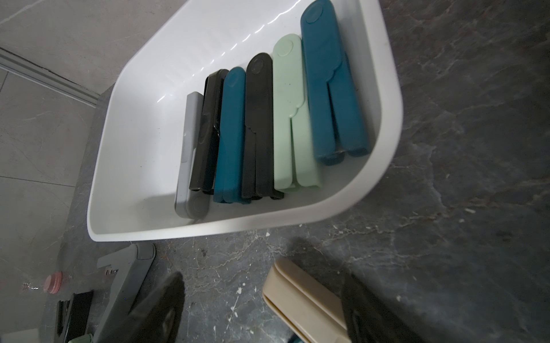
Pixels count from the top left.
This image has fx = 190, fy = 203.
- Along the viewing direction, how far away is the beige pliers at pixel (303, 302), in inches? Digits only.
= 5.2
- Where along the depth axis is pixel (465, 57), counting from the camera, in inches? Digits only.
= 5.3
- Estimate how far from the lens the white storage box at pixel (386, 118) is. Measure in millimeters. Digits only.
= 85
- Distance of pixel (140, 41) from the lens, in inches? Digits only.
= 18.0
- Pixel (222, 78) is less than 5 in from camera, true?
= No.
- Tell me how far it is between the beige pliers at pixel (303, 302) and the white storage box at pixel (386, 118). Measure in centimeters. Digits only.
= 11.9
